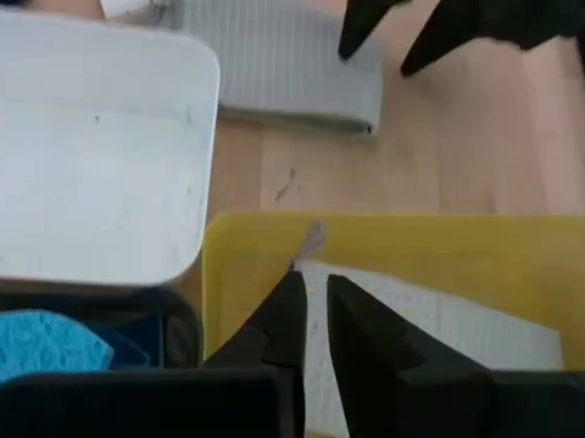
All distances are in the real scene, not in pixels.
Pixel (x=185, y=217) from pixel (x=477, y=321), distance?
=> Close to 19.0 centimetres.
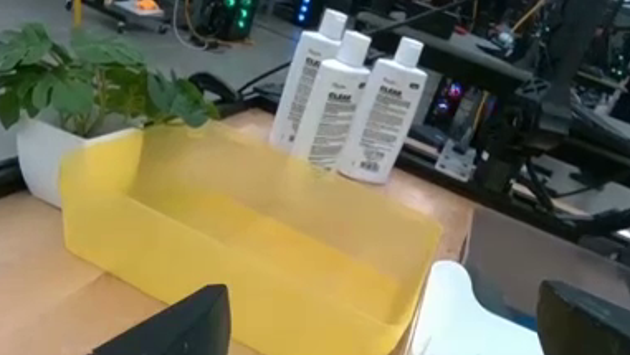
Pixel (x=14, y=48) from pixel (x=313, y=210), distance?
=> Close to 25.5 centimetres.
